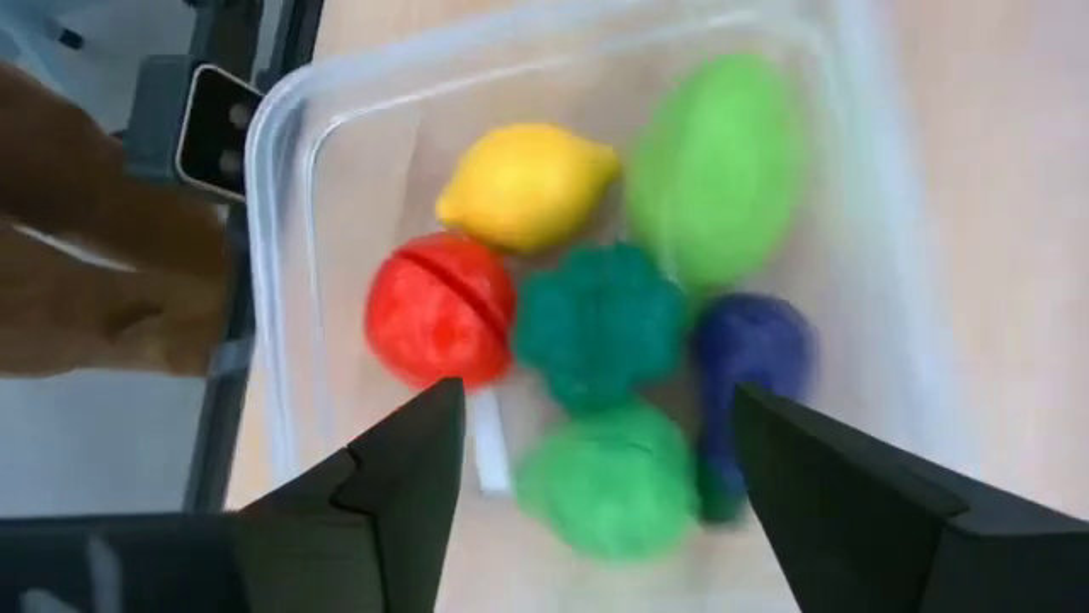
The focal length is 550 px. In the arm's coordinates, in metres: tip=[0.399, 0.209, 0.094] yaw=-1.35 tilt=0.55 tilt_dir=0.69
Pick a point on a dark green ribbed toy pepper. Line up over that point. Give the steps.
Dark green ribbed toy pepper: at (599, 322)
Spot straight below the gripper: (620, 398)
Error right in the picture ≈ -0.005 m
Error up in the picture ≈ 0.021 m
Picture right, in the arm's axes = (cos(yaw), sin(yaw)) = (cos(-1.35), sin(-1.35)) = (0.219, -0.976)
Picture up, in the arm's axes = (-sin(yaw), cos(yaw)) = (0.976, 0.219)
Move = error right × picture right + error up × picture up = -0.005 × (0.219, -0.976) + 0.021 × (0.976, 0.219) = (0.019, 0.009) m
Goal = tip + move = (0.399, 0.209) + (0.019, 0.009) = (0.418, 0.218) m
Distance to move = √(0.019² + 0.009²) = 0.021 m
Already lined up (within 0.02 m)? 0.021 ≥ 0.02, so no
